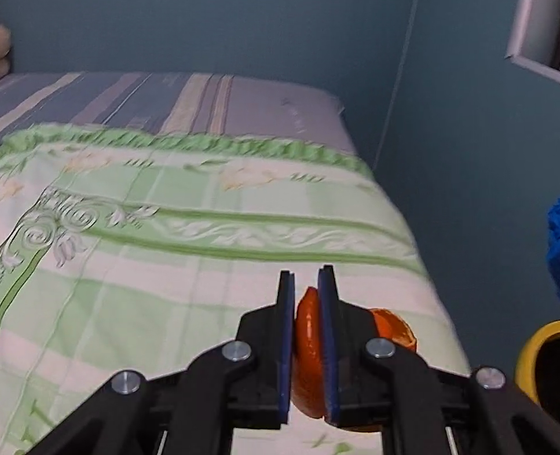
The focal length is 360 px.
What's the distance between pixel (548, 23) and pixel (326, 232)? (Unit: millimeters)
884

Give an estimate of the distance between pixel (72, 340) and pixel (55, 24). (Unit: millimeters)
1727

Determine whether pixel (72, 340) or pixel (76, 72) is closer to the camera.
pixel (72, 340)

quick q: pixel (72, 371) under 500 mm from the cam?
yes

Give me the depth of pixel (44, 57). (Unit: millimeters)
1409

